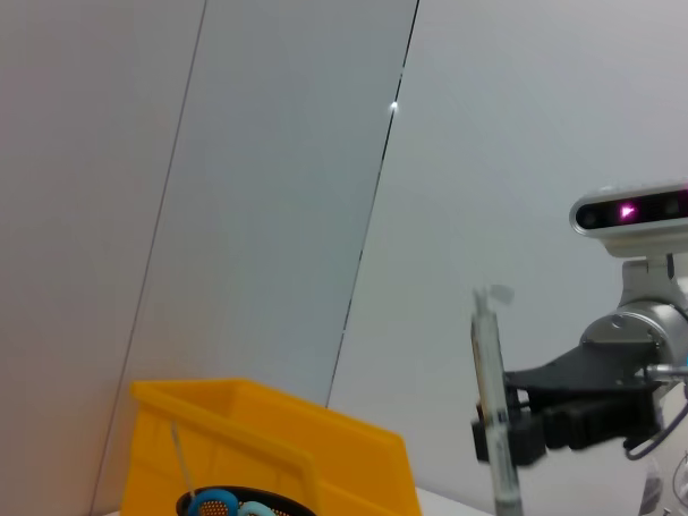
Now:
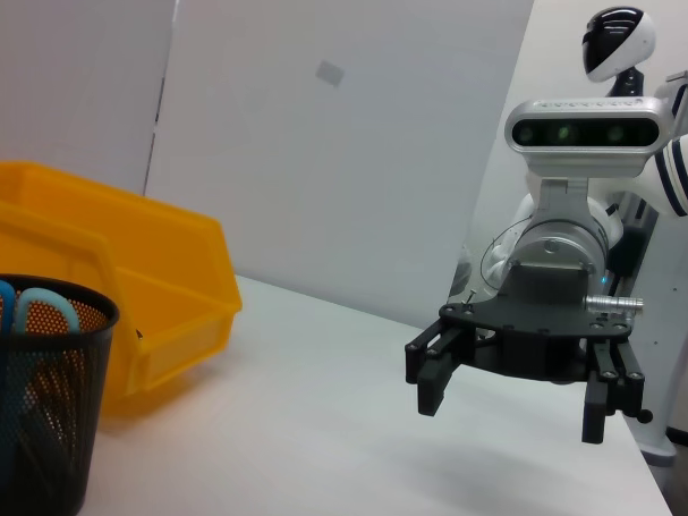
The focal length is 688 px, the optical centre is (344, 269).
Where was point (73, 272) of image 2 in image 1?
[280, 485]
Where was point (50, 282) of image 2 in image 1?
[266, 495]
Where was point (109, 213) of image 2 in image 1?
[305, 427]
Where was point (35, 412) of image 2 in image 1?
out of view
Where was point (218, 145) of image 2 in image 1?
[395, 358]
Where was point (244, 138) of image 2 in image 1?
[419, 352]
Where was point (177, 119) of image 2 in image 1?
[359, 335]
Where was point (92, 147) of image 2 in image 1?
[288, 363]
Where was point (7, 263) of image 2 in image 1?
[225, 474]
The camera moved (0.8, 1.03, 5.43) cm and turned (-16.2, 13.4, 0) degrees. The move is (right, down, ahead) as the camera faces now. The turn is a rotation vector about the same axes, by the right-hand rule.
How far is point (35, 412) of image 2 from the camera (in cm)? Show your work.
Same point in image 1: out of view, so can't triangulate
Depth ≈ 31.5 cm
